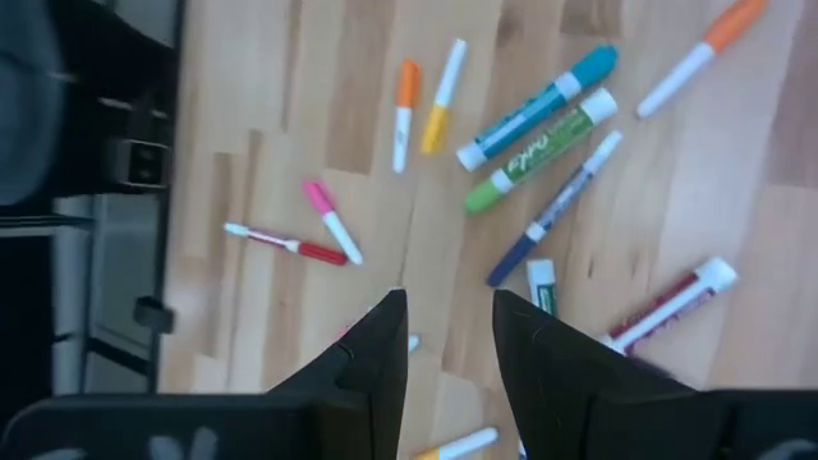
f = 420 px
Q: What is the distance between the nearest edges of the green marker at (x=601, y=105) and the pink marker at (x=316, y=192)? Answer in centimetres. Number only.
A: 10
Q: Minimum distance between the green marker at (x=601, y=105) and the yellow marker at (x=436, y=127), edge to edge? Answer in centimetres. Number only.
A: 4
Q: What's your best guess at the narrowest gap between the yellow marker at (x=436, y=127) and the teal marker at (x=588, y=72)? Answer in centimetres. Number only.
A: 2
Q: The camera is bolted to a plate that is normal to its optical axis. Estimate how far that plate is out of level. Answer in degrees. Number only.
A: 22
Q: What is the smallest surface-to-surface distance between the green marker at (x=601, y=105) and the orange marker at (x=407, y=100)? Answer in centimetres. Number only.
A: 6
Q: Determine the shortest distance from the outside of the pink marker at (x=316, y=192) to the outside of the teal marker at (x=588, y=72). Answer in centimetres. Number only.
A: 11
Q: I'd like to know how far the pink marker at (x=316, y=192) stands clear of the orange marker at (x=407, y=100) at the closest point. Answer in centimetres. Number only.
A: 6
